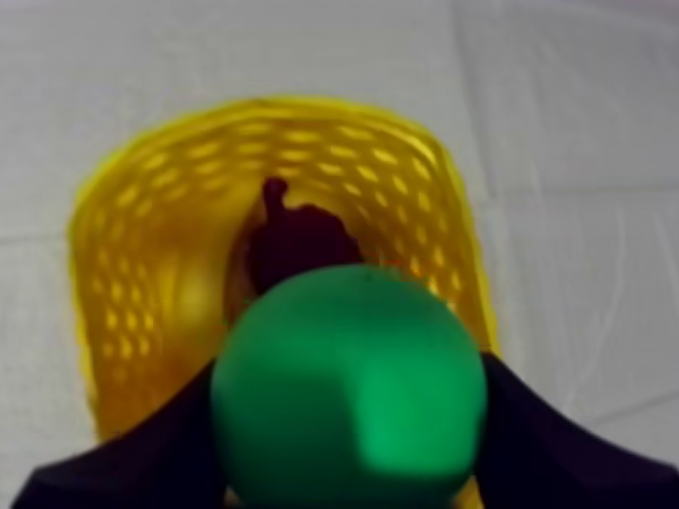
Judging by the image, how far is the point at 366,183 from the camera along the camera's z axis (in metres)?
0.300

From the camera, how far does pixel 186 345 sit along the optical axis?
0.279 m

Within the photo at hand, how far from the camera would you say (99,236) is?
218 millimetres

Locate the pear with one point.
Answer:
(350,387)

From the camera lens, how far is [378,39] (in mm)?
370

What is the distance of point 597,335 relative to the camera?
357 millimetres

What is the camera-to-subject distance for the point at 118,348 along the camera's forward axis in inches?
8.50

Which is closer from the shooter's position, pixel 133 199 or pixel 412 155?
pixel 133 199

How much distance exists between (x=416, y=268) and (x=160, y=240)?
0.143 meters

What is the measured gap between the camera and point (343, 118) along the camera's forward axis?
0.247 metres

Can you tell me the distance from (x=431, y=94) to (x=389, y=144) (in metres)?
0.125

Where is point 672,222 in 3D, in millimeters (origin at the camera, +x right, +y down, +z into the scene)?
(288, -28, 392)

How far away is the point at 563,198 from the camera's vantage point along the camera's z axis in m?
0.372

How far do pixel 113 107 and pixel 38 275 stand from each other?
0.122 meters

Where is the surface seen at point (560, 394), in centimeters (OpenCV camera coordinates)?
(15.6, 10.0, 34.3)

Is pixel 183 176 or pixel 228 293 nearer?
pixel 183 176

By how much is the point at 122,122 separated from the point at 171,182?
9.9cm

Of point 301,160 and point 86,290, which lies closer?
point 86,290
